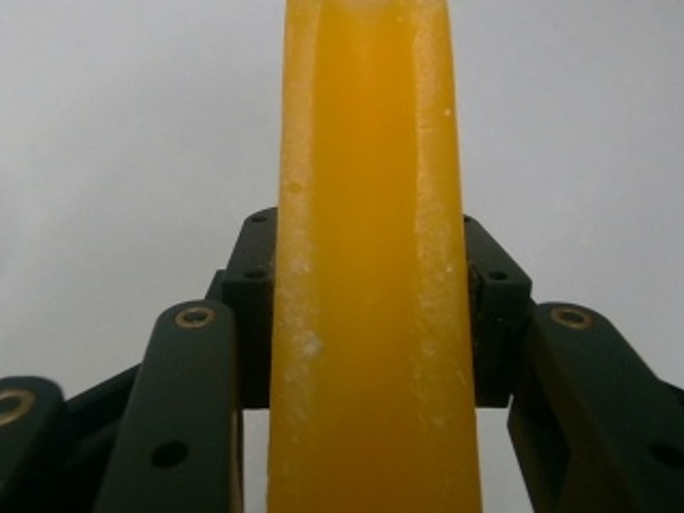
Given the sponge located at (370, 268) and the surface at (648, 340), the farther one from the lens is the surface at (648, 340).
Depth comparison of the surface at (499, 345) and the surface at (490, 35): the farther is the surface at (490, 35).
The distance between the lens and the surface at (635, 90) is 0.248 metres.
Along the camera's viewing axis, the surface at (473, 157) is 0.227 metres out.
